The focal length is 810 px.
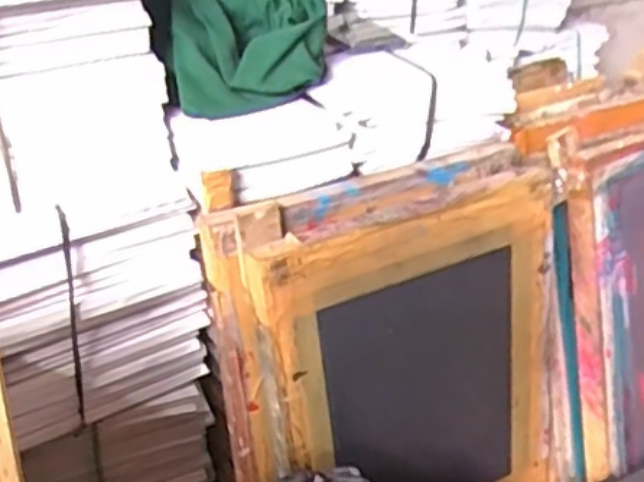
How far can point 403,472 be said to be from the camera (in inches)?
36.11

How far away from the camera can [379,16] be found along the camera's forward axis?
111.2 centimetres

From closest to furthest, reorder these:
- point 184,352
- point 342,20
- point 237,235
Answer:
1. point 237,235
2. point 184,352
3. point 342,20

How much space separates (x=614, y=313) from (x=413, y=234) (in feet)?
1.00

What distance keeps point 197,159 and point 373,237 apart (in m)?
0.21

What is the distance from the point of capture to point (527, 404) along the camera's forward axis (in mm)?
961

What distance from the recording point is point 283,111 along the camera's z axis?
85.8cm

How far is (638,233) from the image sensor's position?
3.096 ft

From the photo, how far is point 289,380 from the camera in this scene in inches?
30.39

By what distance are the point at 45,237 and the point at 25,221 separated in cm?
2.4

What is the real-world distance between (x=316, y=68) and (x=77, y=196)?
275 mm

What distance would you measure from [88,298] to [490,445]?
492 mm

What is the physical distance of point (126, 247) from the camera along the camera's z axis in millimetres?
843

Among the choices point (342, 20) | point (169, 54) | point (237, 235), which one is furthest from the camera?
point (342, 20)

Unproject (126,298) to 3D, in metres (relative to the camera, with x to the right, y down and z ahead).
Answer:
(-0.209, 0.061, 0.865)

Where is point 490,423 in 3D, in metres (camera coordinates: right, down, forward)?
(0.198, 0.215, 0.945)

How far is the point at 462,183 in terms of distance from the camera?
845mm

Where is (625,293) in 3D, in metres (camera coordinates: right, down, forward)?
(0.353, 0.062, 0.943)

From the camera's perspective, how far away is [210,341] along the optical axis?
3.064 ft

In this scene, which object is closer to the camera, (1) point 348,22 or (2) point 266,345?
(2) point 266,345

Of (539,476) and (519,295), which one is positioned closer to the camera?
(519,295)

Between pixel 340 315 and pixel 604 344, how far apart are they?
0.37 meters
